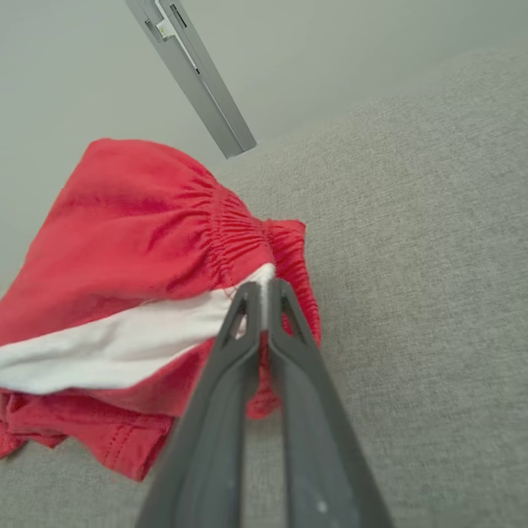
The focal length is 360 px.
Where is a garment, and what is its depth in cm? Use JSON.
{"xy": [152, 243], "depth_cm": 13.0}
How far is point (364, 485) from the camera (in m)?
0.052
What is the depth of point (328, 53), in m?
0.571
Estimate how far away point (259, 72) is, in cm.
60.2
